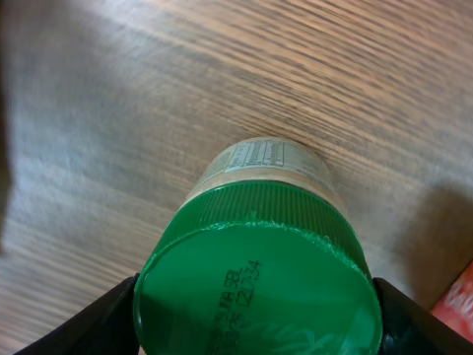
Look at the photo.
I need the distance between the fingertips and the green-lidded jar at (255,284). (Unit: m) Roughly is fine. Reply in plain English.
The green-lidded jar at (255,284) is located 0.02 meters from the end effector's fingertips.
